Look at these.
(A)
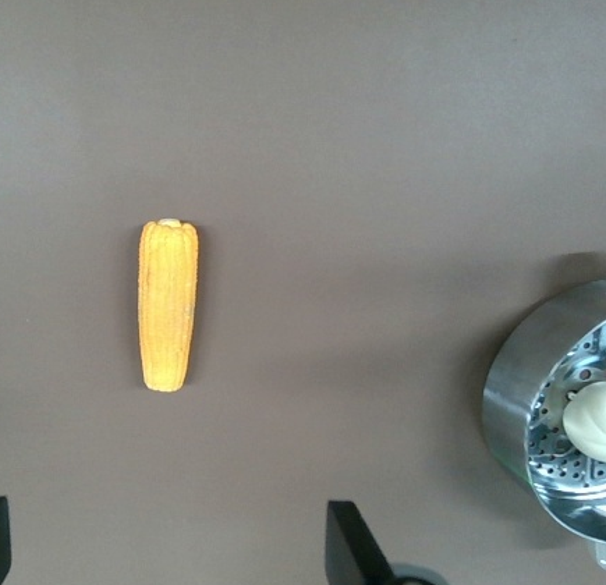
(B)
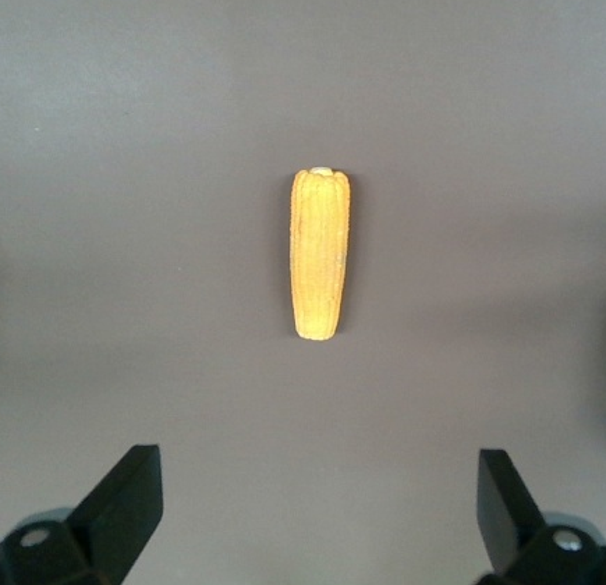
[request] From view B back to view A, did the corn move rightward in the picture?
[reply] no
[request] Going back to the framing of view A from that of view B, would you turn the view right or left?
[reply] right
